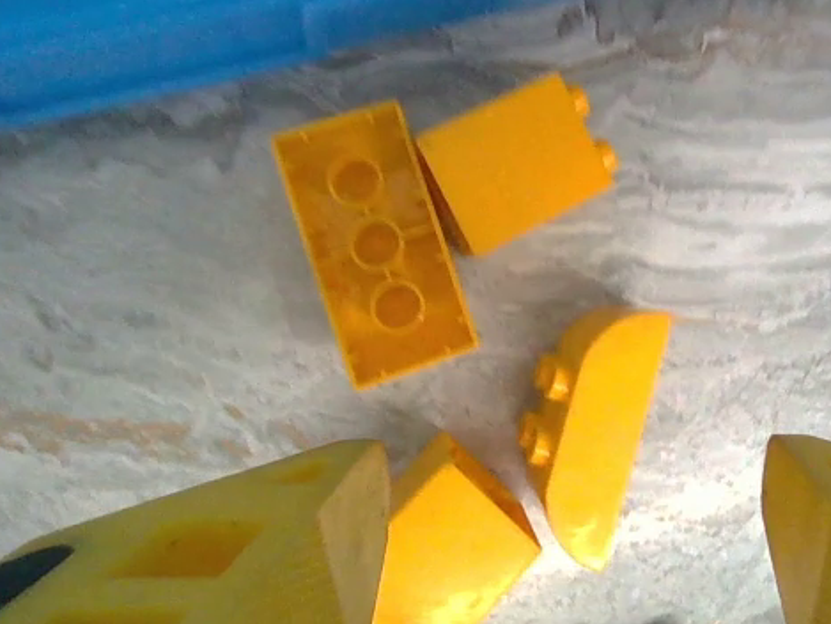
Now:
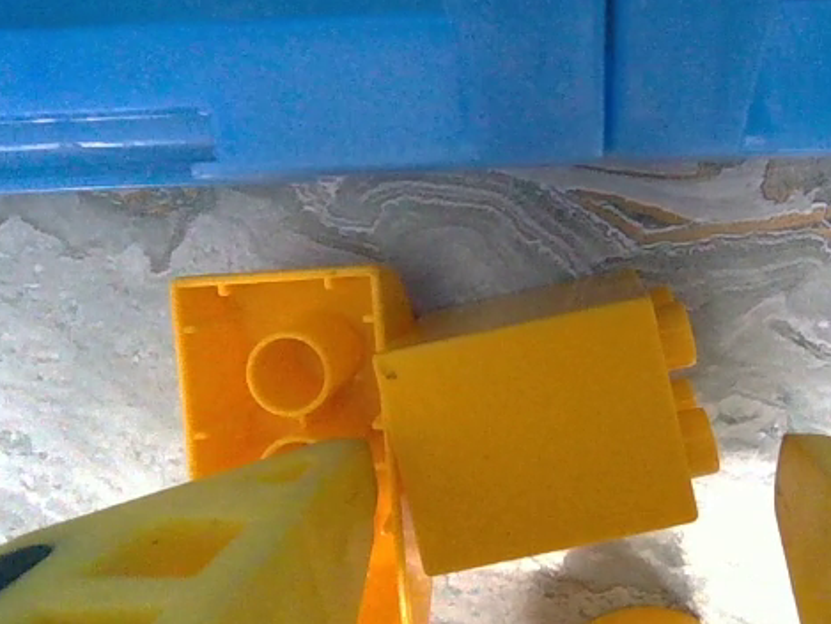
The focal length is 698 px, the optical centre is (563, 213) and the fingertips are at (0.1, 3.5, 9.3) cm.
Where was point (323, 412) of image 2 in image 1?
[382, 197]
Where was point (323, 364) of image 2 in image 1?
[376, 171]
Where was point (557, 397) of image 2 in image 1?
[525, 137]
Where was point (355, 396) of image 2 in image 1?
[399, 184]
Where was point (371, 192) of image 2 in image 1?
[361, 85]
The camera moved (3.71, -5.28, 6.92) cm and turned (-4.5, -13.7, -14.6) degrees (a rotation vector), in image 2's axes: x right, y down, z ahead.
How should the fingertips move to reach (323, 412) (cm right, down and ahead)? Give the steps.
In image 1: (382, 197)
Lens distortion: small
With the camera's turn undone = (382, 197) rotated by (4.5, 13.7, 14.6) degrees = (567, 120)
Parallax in y = 120 - 412 = -292 px
Pixels from centre = 120 - 213 = -93 px
Depth = (focal length * move down - pixels from centre * move ahead) / parallax = (698 * (-5.28) - (-93) * 6.92) / (-292) = (-3685.44 - (-643.56)) / (-292) = -3041.88 / (-292) = 10.4 cm
Right of the camera = (x - centre x) * depth / focal length = (323 - 563) * 10.4 / 698 = -3.6 cm
Down from the camera = (y - centre y) * depth / focal length = (412 - 213) * 10.4 / 698 = 3.0 cm
Offset = (right, down, depth) - fingertips = (-3.6, 3.0, 10.4) - (0.1, 3.5, 9.3) = (-3.7, -0.5, 1.1) cm
Between the fingers? maybe
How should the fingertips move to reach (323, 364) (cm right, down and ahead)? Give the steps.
In image 1: (376, 171)
Lens distortion: small
With the camera's turn undone = (376, 171) rotated by (4.5, 13.7, 14.6) degrees = (568, 94)
Parallax in y = 94 - 364 = -270 px
Pixels from centre = 94 - 213 = -119 px
Depth = (focal length * move down - pixels from centre * move ahead) / parallax = (698 * (-5.28) - (-119) * 6.92) / (-270) = (-3685.44 - (-823.48)) / (-270) = -2861.96 / (-270) = 10.6 cm
Right of the camera = (x - centre x) * depth / focal length = (323 - 563) * 10.6 / 698 = -3.6 cm
Down from the camera = (y - centre y) * depth / focal length = (364 - 213) * 10.6 / 698 = 2.3 cm
Offset = (right, down, depth) - fingertips = (-3.6, 2.3, 10.6) - (0.1, 3.5, 9.3) = (-3.7, -1.2, 1.3) cm
Between the fingers? no
